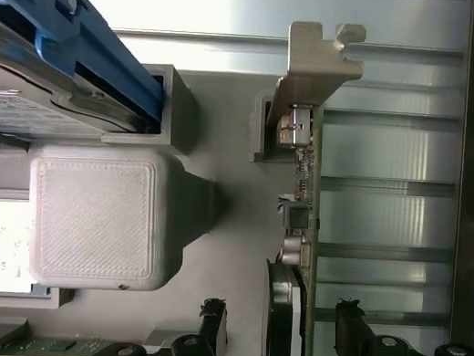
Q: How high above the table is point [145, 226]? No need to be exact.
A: Its height is 142 mm.
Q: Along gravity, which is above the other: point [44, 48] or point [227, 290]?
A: It's point [44, 48].
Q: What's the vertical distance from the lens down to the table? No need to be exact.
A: The camera is at 211 mm.
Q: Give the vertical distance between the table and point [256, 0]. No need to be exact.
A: It's 0 mm up.
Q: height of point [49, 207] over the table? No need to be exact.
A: Its height is 142 mm.
